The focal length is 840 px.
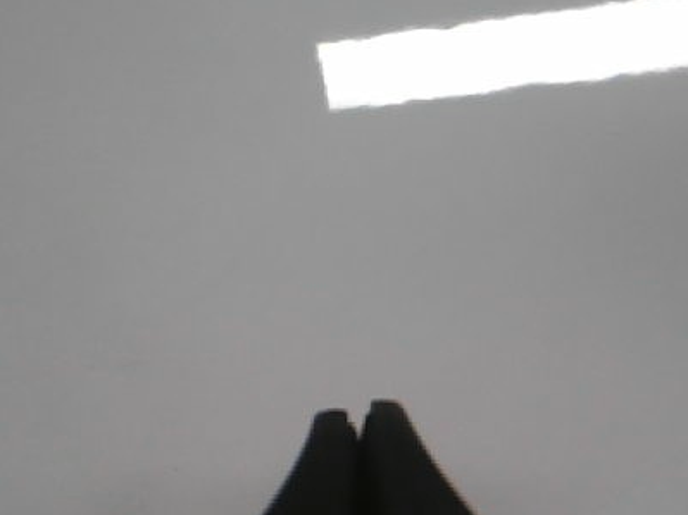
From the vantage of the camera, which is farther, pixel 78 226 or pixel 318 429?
pixel 78 226

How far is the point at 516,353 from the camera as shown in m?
0.24

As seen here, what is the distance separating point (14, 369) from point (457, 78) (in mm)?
167

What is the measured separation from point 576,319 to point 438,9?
111 millimetres

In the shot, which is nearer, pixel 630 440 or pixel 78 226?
pixel 630 440

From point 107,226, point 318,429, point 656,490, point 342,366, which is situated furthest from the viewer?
point 107,226

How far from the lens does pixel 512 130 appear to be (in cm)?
26.0

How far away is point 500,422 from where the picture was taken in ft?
0.78

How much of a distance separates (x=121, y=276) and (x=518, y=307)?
0.12 metres

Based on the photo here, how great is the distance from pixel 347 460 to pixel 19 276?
0.686 feet

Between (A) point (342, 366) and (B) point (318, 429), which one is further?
(A) point (342, 366)

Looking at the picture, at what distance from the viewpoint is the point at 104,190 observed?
280 mm

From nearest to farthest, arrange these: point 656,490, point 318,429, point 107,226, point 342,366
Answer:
1. point 318,429
2. point 656,490
3. point 342,366
4. point 107,226

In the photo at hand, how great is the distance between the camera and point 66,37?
0.981ft

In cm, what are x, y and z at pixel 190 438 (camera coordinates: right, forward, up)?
(-4.5, 25.3, -5.3)

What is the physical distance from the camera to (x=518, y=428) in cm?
23.6

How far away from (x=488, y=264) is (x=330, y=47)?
91 mm

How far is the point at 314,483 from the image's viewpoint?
9.2cm

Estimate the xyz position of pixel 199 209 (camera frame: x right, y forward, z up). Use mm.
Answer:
(-47, 272, 16)

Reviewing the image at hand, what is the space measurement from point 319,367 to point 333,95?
0.09 m

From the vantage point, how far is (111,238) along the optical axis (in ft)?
0.90

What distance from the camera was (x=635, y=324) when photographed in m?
0.24

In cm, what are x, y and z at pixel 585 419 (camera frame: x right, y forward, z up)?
(6.7, 23.4, -4.5)
